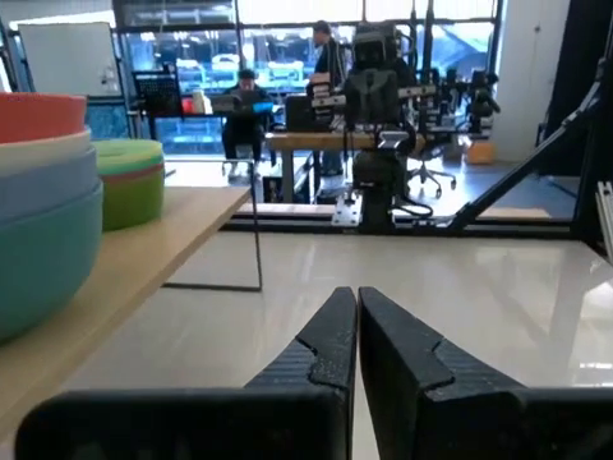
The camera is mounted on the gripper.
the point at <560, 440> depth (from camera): 35 millimeters.
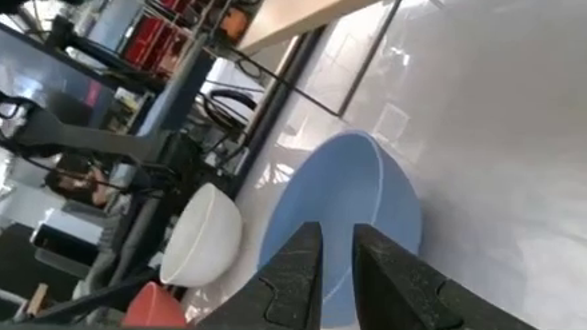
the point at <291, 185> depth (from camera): 384 millimeters.
